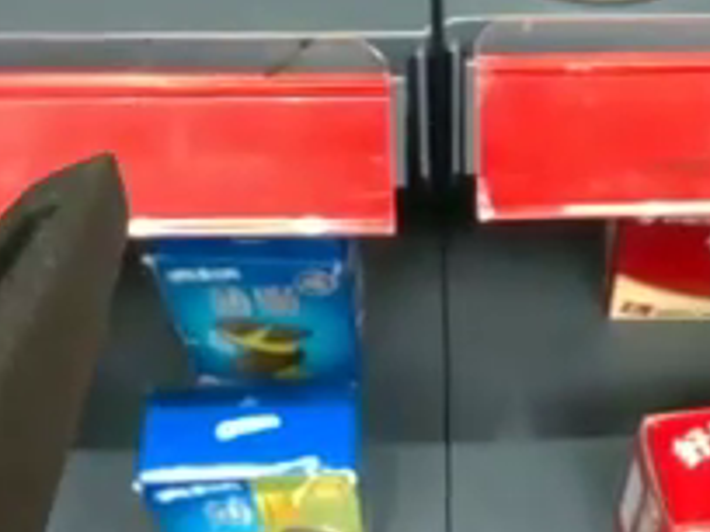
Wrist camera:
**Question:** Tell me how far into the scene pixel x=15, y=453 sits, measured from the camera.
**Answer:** 0.098 m.

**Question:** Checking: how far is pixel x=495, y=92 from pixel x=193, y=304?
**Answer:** 0.300 m.

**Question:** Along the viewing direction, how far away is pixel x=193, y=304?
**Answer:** 0.522 m.

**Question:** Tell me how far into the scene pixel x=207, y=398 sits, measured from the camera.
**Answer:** 0.504 m.

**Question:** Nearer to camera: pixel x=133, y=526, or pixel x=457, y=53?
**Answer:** Pixel x=457, y=53.

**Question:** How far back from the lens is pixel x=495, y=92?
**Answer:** 0.245 m.

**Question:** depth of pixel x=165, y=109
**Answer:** 0.261 m.

